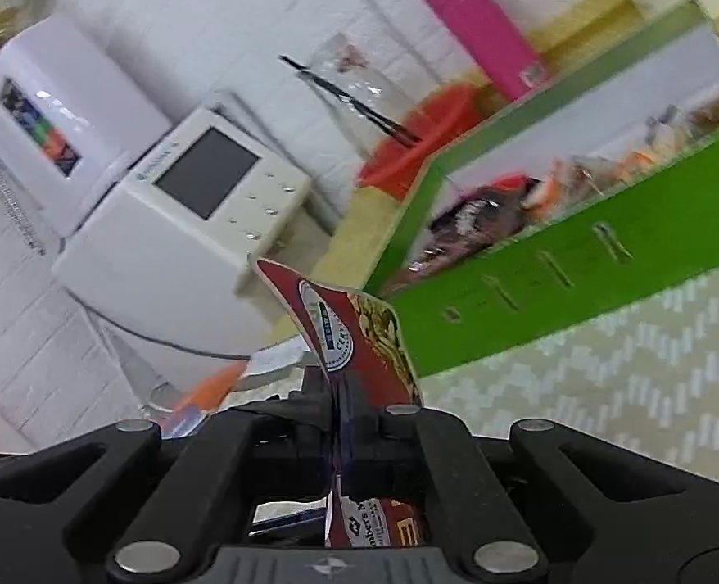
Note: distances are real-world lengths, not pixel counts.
From point (169,351) to point (210,99) it is 44cm.
The z-distance from the camera to point (368,252) is 70cm.
Of point (35,348) and point (716,176), the camera is closer to point (716,176).
In this photo, of point (210,99) and point (446,461), the one closer to the camera is point (446,461).
A straight line from point (368,252) to point (173,554) would be 65cm long.
Out of point (173,554) and point (169,351), the one further from the camera is point (169,351).
